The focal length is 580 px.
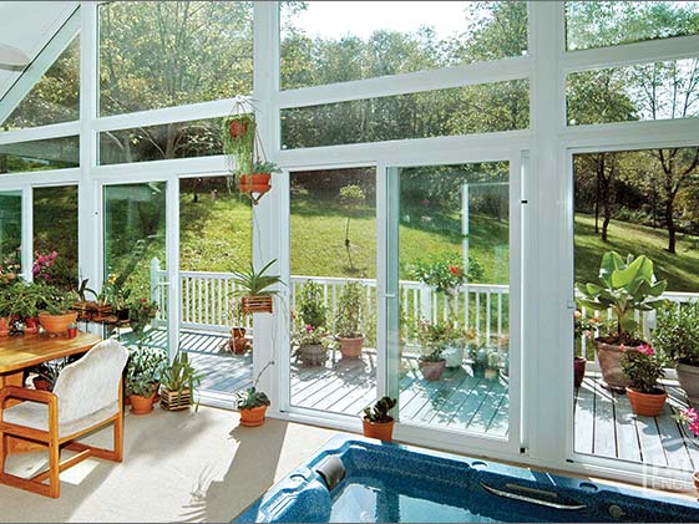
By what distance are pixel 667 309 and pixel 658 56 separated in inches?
58.1

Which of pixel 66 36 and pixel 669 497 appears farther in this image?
pixel 66 36

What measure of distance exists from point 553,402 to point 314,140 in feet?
7.93

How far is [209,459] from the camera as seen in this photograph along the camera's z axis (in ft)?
11.9

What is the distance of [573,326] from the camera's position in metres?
3.65

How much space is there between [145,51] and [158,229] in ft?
5.16

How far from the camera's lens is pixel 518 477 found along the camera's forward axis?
306cm

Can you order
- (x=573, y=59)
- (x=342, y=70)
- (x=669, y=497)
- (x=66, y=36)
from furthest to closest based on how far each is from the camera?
(x=66, y=36) > (x=342, y=70) > (x=573, y=59) > (x=669, y=497)

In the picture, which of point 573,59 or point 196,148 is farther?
point 196,148

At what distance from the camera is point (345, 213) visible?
14.1ft

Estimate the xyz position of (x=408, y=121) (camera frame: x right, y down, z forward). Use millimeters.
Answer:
(395, -963, 4028)

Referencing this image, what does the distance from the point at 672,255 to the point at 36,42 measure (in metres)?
5.53

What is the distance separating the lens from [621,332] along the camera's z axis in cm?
381

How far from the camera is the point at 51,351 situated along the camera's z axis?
353 centimetres

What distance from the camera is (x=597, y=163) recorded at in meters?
3.60

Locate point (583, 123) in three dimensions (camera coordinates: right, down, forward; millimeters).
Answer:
(1382, -820, 3569)

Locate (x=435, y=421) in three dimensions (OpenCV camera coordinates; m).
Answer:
(0.58, 1.09, 4.05)

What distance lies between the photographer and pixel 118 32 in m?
5.14

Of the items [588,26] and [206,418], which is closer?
[588,26]

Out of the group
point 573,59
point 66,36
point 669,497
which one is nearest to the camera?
point 669,497

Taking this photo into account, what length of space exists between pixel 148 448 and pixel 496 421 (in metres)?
2.29

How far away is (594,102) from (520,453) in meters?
2.20

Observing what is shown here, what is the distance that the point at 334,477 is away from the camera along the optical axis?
3109mm
